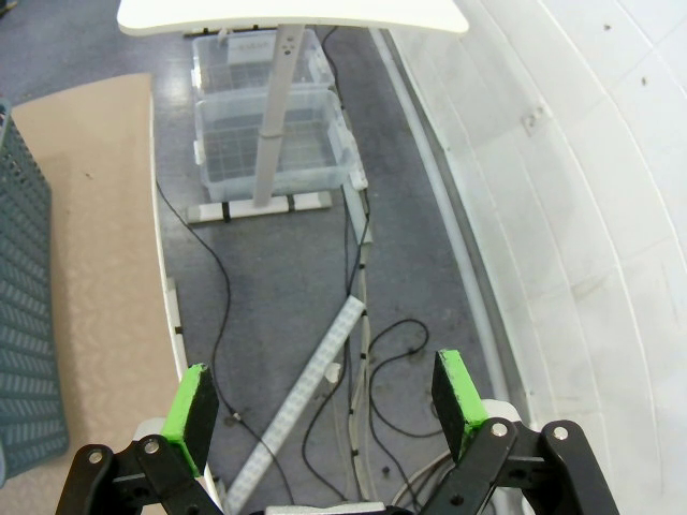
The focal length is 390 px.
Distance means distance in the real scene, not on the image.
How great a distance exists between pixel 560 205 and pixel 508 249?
28.7 cm

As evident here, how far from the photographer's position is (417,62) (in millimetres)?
1552

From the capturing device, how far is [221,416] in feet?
3.559

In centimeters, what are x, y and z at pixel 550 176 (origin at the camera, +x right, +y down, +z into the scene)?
(61.5, -27.0, 103.3)

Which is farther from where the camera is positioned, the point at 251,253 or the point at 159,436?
the point at 251,253

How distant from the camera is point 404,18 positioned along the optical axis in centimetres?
54.2

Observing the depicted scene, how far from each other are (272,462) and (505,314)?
3.078 ft

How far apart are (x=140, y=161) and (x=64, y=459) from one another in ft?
0.986

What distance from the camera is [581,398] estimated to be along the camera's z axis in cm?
101.0

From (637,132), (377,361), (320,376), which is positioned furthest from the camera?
(377,361)

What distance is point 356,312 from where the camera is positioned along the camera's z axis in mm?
1256

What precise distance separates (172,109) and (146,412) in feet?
4.668

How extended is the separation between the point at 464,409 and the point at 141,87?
18.36 inches

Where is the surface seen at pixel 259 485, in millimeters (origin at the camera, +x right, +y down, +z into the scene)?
(-254, 659, 1037)

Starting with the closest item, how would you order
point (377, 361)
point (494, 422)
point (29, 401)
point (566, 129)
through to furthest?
point (494, 422), point (29, 401), point (566, 129), point (377, 361)

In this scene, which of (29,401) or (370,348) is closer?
(29,401)

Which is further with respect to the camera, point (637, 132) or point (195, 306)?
point (195, 306)

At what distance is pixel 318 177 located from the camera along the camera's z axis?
52.06 inches

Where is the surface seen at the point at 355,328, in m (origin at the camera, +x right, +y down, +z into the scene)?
(0.040, 0.201, 1.261)

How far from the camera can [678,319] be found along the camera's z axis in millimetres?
682

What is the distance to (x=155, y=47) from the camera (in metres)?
1.463

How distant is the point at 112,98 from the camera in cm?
37.3

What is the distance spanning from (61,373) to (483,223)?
1.356 meters
